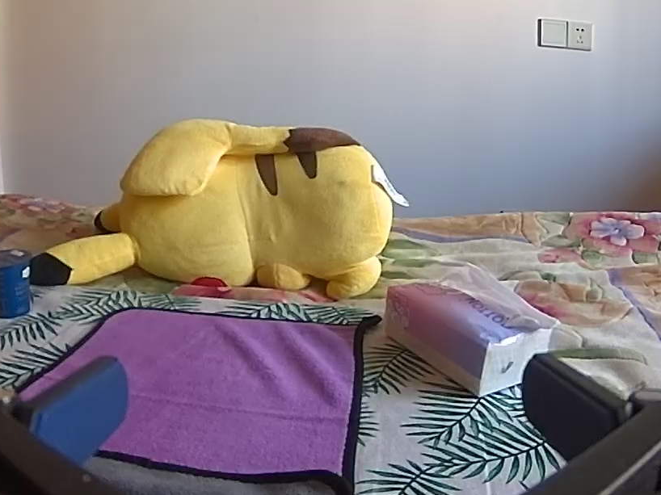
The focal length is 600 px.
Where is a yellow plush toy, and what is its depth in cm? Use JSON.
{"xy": [228, 202], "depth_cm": 77.4}
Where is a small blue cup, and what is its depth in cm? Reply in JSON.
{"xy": [3, 270], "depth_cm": 58.5}
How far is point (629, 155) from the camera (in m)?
1.65
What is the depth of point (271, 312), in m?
0.66
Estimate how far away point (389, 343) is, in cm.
59.7
